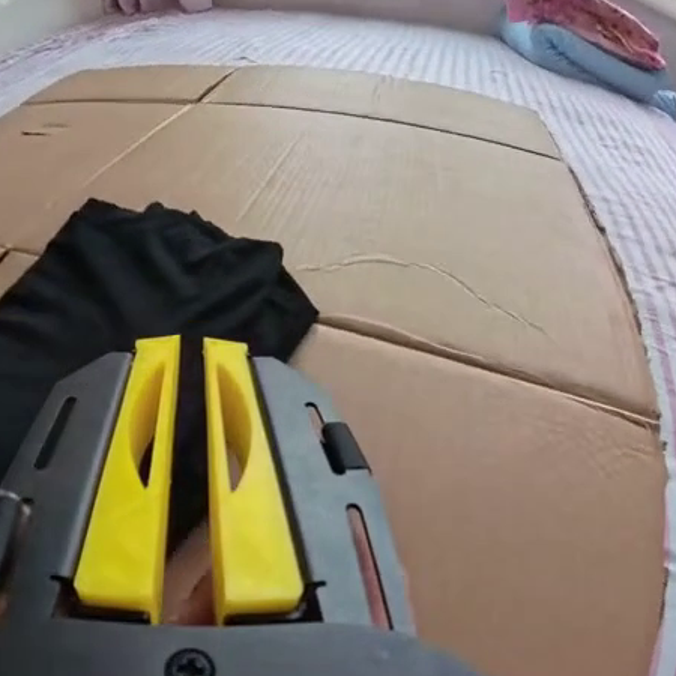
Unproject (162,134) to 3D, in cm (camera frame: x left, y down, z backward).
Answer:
(34.5, -44.3, -78.5)

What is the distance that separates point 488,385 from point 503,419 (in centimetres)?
4.0

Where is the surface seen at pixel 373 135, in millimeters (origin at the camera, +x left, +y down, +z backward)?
(-93, -408, -834)

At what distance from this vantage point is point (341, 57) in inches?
54.54

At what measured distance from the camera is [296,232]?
57.1cm

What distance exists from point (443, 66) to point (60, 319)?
5.216 feet

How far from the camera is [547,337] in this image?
497mm

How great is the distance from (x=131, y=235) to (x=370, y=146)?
516 millimetres

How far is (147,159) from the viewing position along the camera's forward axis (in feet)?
2.30

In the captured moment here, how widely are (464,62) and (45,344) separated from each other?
1809 millimetres

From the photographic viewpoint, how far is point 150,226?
1.641 feet

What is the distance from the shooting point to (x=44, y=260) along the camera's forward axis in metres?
0.45

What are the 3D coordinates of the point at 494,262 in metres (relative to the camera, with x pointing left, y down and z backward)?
(-0.221, -0.101, -0.581)

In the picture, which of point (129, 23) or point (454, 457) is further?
point (129, 23)

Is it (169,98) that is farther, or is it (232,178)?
(169,98)

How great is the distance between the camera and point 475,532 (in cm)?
33.7

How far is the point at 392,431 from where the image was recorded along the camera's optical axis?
38.6 centimetres

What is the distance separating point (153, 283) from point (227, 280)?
0.310 feet

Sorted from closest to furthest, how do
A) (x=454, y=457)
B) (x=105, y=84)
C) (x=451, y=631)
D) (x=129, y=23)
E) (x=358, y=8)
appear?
(x=451, y=631)
(x=454, y=457)
(x=105, y=84)
(x=129, y=23)
(x=358, y=8)

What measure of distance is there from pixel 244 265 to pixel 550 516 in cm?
38.9

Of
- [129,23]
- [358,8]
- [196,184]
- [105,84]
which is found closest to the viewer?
[196,184]

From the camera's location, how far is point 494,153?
33.53 inches

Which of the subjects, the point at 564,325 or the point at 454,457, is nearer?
the point at 454,457
